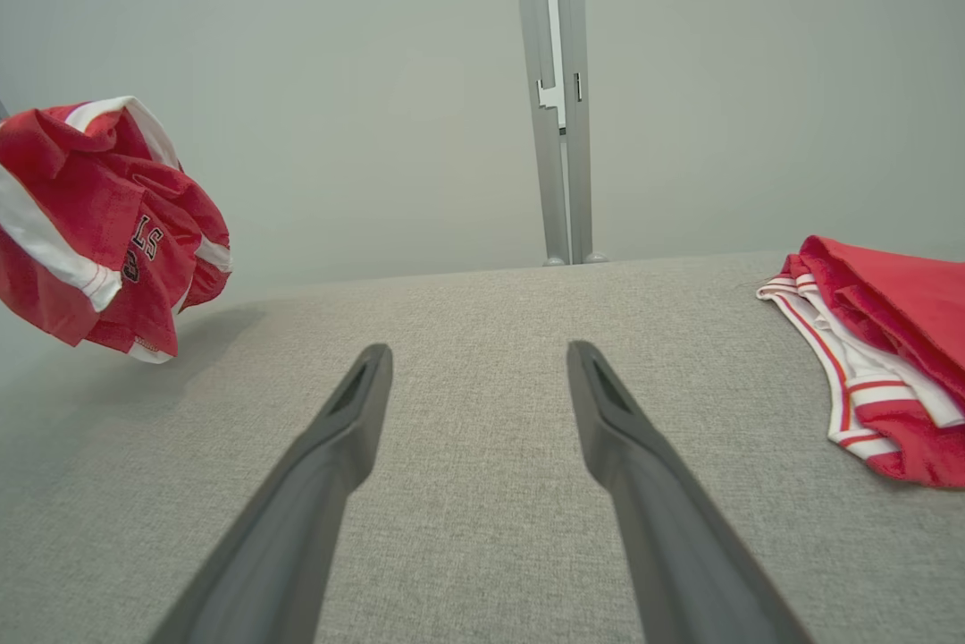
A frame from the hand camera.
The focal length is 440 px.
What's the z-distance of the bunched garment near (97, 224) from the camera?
287 mm.

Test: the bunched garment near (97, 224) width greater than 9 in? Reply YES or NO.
NO.

